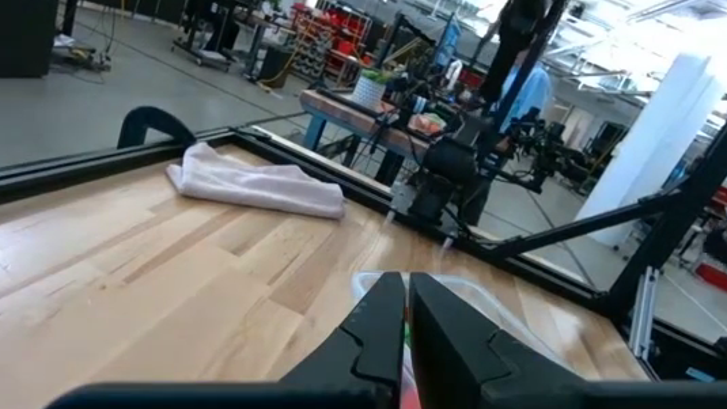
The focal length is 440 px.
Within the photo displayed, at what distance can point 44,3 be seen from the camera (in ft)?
9.842

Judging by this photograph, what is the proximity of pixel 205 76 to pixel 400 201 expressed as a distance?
16.439 ft

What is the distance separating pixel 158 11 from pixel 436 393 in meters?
6.464

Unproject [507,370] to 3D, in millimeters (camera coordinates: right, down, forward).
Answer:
(20, 23, 60)

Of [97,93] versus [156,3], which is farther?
[156,3]

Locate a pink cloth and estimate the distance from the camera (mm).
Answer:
(254, 185), 625 mm

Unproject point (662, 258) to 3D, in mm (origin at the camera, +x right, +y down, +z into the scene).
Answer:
(485, 88, 695)

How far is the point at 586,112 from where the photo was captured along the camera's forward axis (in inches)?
187.68

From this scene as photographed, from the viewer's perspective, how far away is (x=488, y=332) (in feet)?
0.239

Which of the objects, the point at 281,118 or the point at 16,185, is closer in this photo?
the point at 16,185

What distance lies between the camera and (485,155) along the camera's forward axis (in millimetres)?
712

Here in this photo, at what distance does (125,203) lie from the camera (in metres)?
0.469

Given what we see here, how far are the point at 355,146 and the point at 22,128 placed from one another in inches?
71.98

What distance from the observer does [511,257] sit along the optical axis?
76.8 cm

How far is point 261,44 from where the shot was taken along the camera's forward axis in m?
5.345

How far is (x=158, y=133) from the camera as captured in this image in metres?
0.659

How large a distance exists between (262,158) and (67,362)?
1.779 feet

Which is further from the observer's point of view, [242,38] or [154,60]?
[242,38]
